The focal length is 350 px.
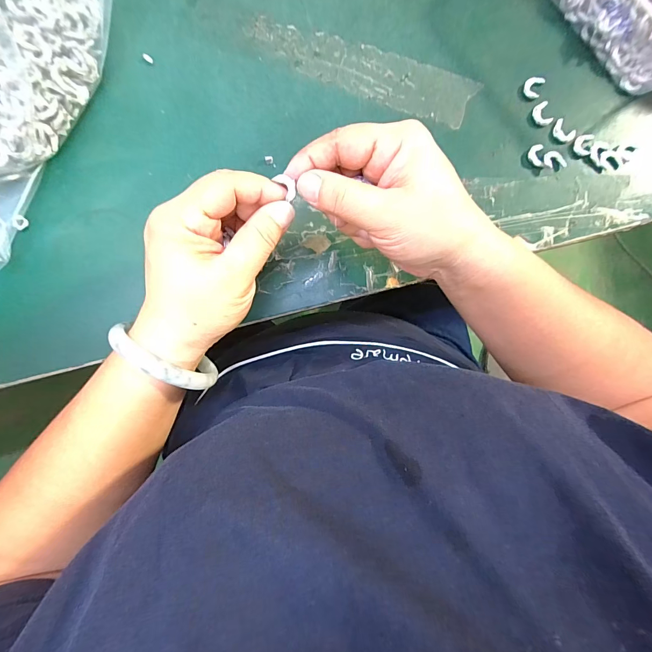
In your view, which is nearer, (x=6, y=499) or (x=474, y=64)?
(x=6, y=499)

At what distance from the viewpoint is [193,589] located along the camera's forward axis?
123 millimetres

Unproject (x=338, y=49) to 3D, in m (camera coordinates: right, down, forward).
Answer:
(0.010, -0.222, 0.281)

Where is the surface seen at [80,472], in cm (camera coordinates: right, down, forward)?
(-14.4, 8.6, 20.4)

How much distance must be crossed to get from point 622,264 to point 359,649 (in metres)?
1.315

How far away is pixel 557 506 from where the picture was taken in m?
0.134

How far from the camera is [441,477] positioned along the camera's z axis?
149 millimetres

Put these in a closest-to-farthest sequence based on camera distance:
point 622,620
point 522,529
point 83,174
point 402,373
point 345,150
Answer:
point 622,620 < point 522,529 < point 345,150 < point 402,373 < point 83,174

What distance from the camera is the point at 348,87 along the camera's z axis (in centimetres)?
28.1

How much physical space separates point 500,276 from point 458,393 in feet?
0.245

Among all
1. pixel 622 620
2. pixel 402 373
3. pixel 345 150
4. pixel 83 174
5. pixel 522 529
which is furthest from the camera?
pixel 83 174

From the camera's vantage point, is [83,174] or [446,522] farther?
[83,174]

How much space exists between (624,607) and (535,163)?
0.292 meters

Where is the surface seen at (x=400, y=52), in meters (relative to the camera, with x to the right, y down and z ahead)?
(0.060, -0.222, 0.283)

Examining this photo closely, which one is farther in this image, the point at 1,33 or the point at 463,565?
the point at 1,33

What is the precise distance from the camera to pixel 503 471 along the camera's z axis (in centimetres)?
14.8

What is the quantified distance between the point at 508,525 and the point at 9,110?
0.371m

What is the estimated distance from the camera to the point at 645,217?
0.964ft

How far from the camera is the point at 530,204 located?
0.287 m

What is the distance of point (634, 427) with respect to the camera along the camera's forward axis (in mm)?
173

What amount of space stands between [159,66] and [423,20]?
21.6cm

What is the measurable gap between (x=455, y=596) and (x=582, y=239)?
0.288 meters

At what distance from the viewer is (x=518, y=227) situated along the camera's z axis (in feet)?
0.942
